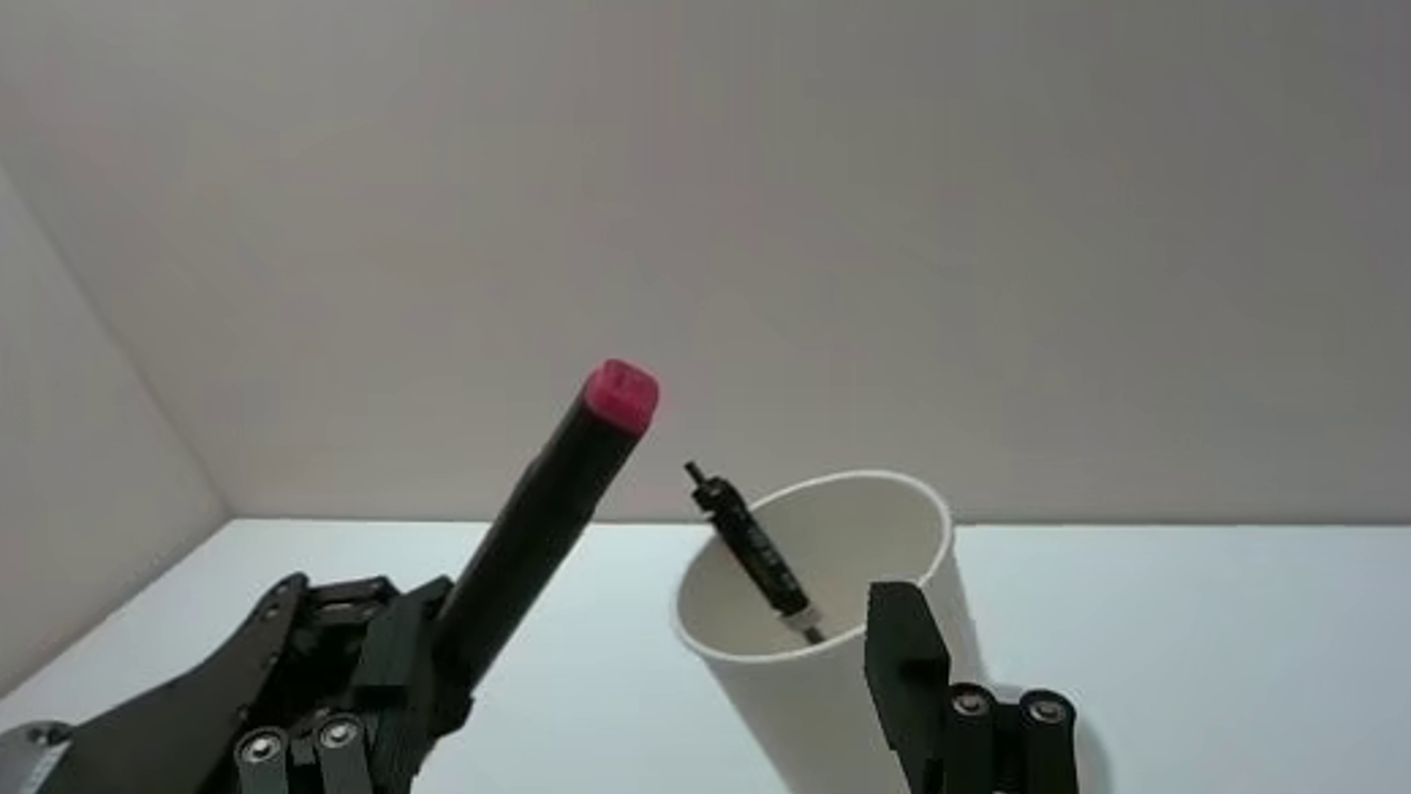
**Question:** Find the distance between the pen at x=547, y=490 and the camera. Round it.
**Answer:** 19 centimeters

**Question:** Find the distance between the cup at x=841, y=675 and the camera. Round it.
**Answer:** 28 centimeters

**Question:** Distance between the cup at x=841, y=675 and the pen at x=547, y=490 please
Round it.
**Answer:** 13 centimeters

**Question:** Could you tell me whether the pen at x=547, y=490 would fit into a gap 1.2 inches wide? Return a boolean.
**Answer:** True

